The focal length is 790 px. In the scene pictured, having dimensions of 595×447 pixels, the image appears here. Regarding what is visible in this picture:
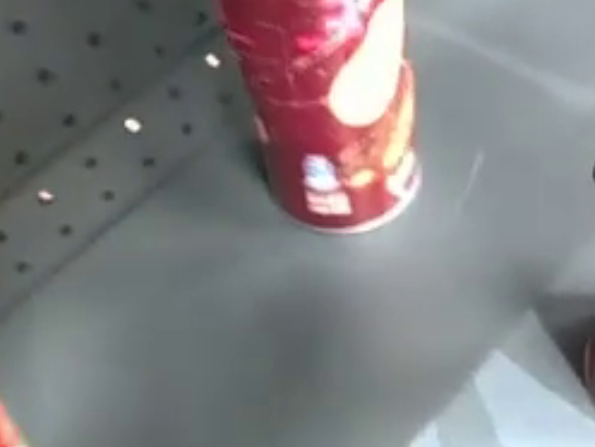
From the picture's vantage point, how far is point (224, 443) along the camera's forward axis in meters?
0.28

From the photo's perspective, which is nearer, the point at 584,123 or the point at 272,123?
the point at 272,123

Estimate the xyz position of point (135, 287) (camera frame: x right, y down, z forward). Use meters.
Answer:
(-0.066, 0.026, 0.314)

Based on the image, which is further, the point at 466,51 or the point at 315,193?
the point at 466,51

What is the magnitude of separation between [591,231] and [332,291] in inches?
4.06

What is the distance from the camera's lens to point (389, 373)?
287 mm

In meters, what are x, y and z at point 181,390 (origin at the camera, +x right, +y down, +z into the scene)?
(-0.043, 0.061, 0.288)

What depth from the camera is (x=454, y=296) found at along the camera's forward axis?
11.95 inches

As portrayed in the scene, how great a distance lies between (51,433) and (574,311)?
19.5 cm

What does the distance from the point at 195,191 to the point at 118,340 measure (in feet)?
0.24

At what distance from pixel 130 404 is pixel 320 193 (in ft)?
0.35

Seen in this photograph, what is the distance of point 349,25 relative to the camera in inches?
9.41

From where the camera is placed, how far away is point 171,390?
28.9cm

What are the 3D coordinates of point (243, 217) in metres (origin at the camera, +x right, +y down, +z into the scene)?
(-0.024, -0.003, 0.330)

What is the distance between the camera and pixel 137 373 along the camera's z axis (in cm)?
29.3

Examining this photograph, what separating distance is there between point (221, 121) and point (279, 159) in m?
0.07

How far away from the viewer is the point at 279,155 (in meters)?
0.29

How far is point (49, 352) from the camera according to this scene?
301mm

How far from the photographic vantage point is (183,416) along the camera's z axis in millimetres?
283

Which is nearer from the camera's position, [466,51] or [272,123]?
[272,123]

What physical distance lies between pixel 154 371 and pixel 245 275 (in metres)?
0.05
